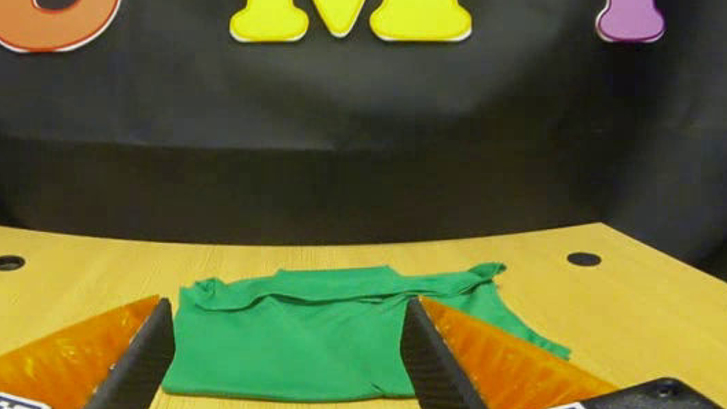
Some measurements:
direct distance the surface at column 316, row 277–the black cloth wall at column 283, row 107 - 10.0 in
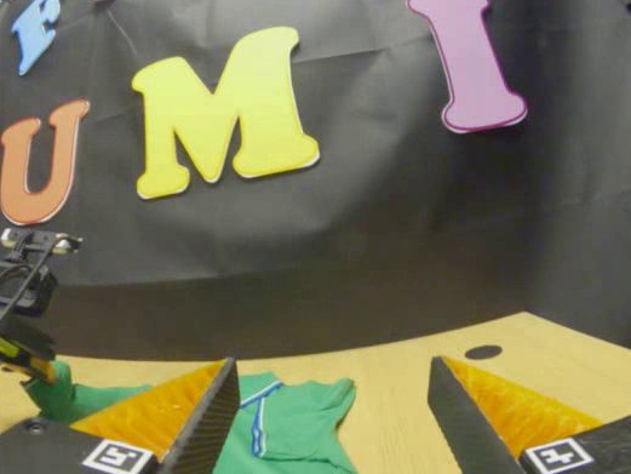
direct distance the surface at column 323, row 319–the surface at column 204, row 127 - 17.1 in
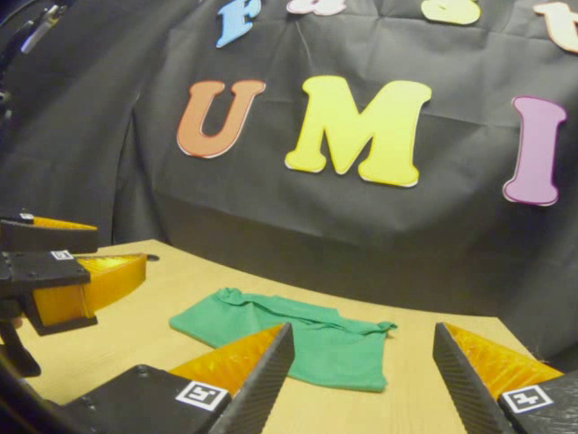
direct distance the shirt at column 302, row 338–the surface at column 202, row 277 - 14.7 in
